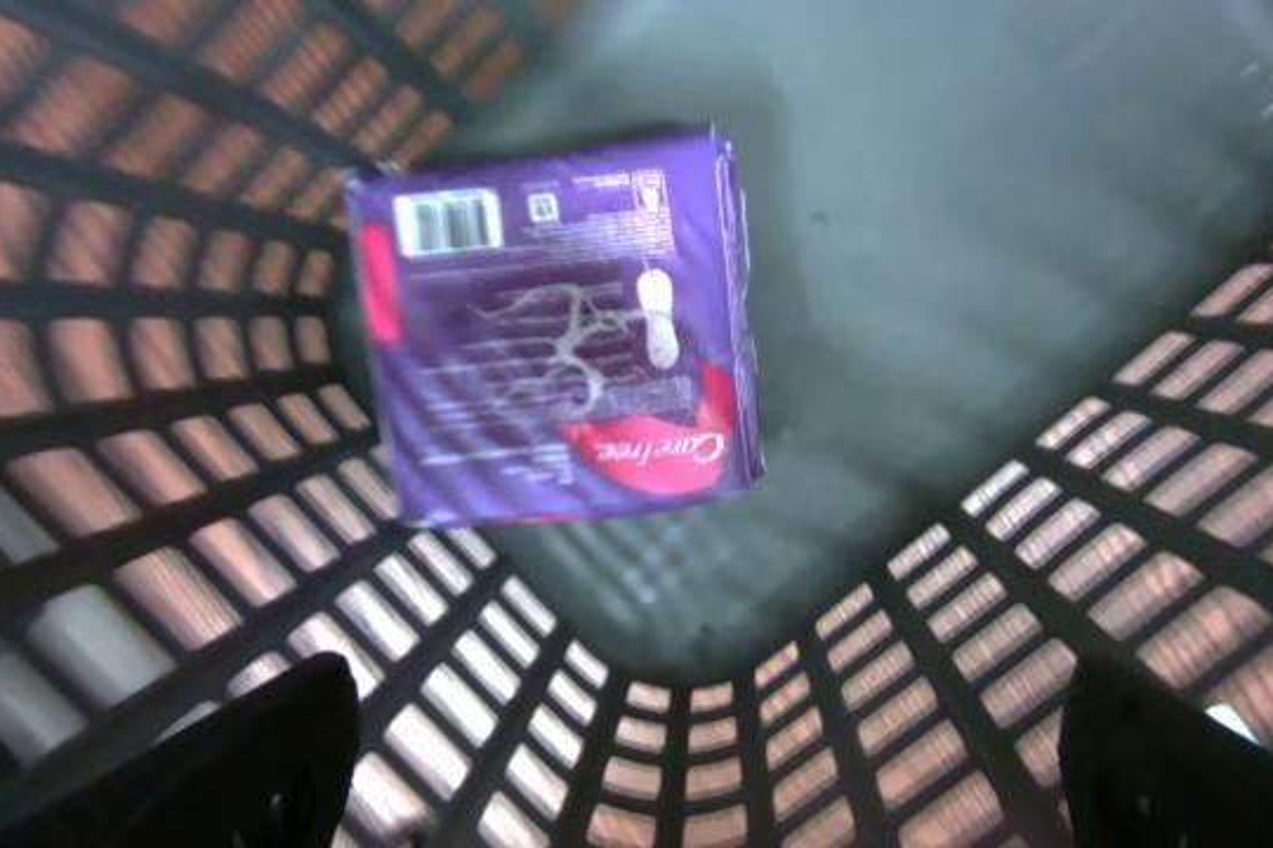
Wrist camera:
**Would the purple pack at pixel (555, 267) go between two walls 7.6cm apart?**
no

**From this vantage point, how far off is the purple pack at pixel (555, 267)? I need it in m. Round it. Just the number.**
0.24

